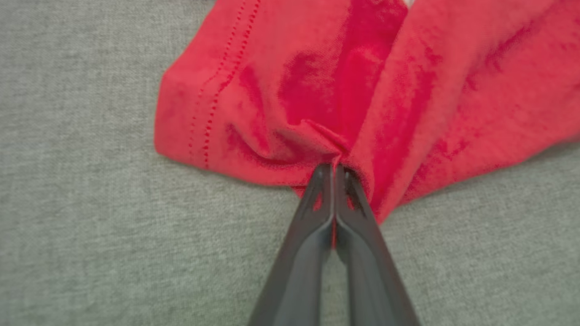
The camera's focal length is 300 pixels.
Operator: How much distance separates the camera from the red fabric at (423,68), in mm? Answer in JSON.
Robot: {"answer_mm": 97}
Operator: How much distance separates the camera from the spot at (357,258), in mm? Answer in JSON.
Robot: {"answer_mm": 68}
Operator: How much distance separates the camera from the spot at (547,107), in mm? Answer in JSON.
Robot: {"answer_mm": 114}
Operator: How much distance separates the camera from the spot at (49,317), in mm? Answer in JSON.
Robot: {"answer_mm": 90}
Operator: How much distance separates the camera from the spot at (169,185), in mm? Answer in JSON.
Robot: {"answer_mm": 105}
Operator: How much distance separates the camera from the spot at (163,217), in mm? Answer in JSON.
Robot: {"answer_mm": 101}
